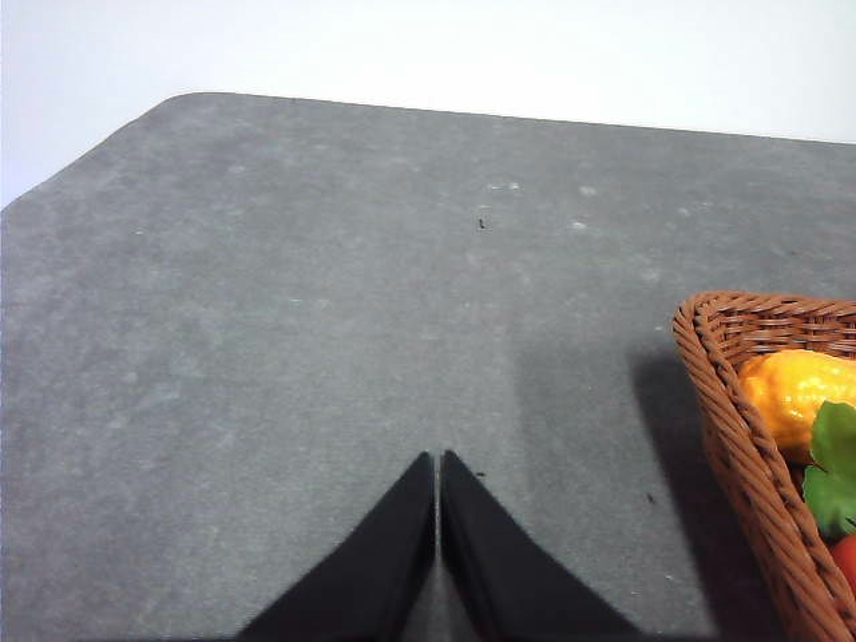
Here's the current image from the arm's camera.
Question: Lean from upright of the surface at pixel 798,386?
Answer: 60 deg

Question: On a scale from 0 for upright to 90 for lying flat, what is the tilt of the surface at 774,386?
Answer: 45 deg

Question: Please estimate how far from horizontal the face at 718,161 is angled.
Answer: 0 deg

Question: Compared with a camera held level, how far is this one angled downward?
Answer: 36 deg

